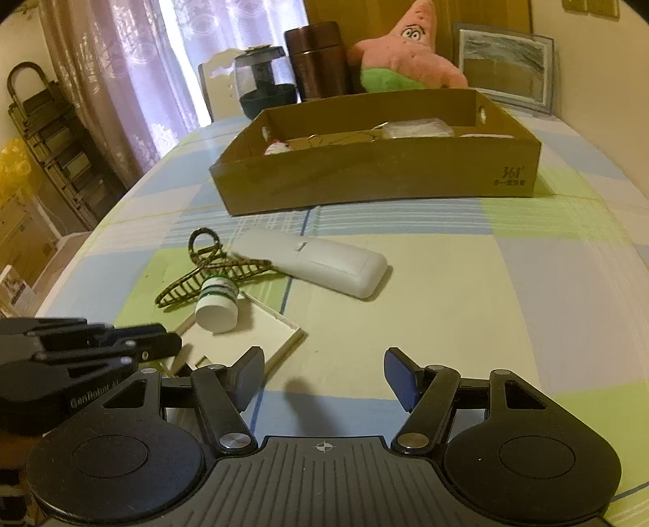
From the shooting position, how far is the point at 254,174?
282 mm

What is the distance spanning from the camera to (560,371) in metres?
0.141

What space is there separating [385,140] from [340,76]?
368mm

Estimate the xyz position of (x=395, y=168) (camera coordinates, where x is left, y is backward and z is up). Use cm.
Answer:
(-6.6, -26.0, 10.3)

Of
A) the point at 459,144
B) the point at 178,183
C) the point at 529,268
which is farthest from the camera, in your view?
the point at 178,183

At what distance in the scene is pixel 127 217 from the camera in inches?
15.68

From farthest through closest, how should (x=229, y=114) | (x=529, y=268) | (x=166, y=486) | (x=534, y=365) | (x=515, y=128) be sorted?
(x=229, y=114), (x=515, y=128), (x=529, y=268), (x=534, y=365), (x=166, y=486)

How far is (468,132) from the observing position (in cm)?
37.9

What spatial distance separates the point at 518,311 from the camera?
17.8 cm

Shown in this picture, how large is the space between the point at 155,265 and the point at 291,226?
155mm

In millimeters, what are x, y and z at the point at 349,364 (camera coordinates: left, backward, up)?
(-16, -181, -51)

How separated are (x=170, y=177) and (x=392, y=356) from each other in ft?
1.658

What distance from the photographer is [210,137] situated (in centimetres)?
57.6

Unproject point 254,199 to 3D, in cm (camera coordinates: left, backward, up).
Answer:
(7.3, -30.6, 8.5)

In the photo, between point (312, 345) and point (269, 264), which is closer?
point (312, 345)

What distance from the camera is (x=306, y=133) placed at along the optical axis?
44.2 centimetres

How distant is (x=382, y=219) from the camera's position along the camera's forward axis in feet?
0.889

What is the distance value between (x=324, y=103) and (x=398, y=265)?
315 mm

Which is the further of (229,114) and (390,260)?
(229,114)

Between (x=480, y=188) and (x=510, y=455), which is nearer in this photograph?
(x=510, y=455)

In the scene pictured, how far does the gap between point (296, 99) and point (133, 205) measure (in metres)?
0.387

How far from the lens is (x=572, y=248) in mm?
201

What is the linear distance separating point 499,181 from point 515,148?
0.131 feet
